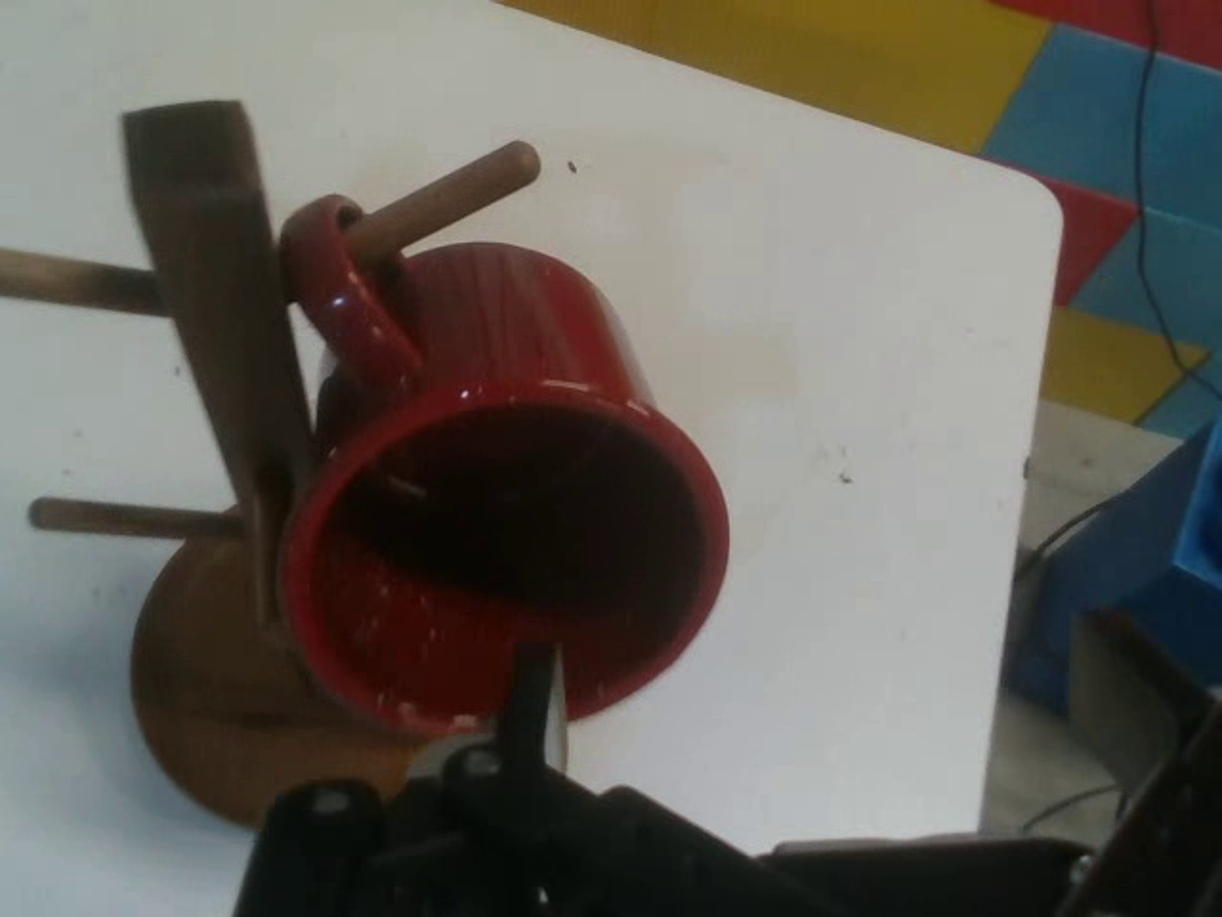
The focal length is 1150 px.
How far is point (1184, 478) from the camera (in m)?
0.93
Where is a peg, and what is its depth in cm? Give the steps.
Pixel: (442, 201)
Edge pixels: (350, 249), (537, 156)
Apparent span = √((537 - 350)² + (249 - 156)²) = 209 px
Actual span ≈ 4.5 cm
Distance = focal length · actual span / apparent span = 1150 · 4.5 / 209 = 24.8 cm
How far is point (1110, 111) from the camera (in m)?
0.96
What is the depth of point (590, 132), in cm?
65.0
